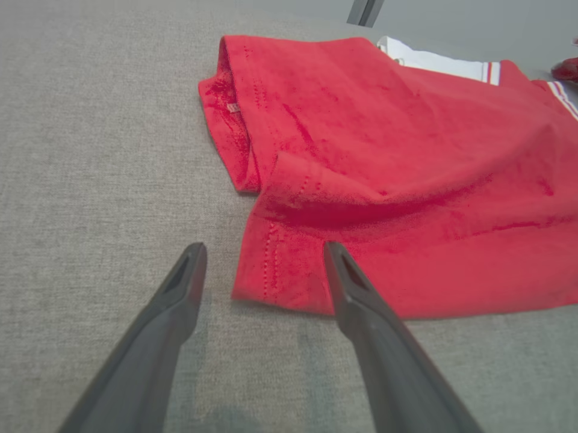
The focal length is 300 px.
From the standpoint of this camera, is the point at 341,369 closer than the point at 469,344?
Yes

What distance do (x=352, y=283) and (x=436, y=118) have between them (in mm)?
143

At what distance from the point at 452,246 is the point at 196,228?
13.7cm

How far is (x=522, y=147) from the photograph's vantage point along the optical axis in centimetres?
17.3

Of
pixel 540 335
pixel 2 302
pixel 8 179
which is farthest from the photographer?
pixel 540 335

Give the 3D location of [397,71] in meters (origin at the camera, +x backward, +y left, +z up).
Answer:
(-0.200, -0.072, 0.096)

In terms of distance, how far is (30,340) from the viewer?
0.353 ft

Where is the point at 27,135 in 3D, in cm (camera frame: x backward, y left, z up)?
(-15.3, 14.6, 4.5)

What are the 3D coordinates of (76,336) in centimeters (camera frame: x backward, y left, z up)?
(-11.2, 8.4, -4.8)

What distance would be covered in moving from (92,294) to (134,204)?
46 millimetres

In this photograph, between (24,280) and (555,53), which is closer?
(24,280)

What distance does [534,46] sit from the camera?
0.75 meters

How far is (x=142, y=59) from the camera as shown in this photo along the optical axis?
213 millimetres

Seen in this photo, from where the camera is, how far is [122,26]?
9.43 inches

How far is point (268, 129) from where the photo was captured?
6.63 inches

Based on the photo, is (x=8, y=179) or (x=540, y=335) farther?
(x=540, y=335)

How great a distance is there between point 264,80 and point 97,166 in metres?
0.11

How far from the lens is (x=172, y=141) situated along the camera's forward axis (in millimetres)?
171

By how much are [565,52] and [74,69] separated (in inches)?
43.01

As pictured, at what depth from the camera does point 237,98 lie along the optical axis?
178 millimetres

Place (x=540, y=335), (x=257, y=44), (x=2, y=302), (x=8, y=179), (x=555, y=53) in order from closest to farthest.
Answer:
(x=2, y=302) → (x=8, y=179) → (x=540, y=335) → (x=257, y=44) → (x=555, y=53)

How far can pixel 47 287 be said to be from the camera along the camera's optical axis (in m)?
0.12

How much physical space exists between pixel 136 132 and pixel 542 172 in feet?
0.84
